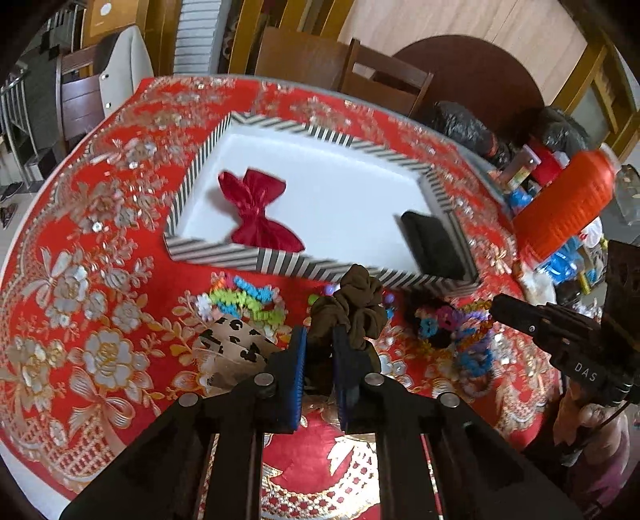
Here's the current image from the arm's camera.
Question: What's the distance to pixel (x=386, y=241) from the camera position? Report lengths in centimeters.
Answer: Roughly 27.6 cm.

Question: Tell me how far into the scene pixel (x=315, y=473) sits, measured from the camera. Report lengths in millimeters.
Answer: Roughly 135 mm.

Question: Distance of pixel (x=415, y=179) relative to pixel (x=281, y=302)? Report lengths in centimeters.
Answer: Roughly 32.3 cm.

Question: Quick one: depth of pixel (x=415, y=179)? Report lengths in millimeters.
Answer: Roughly 380 mm.

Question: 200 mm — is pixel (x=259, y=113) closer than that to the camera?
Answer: No.

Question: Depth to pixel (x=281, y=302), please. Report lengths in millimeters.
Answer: Roughly 195 mm.

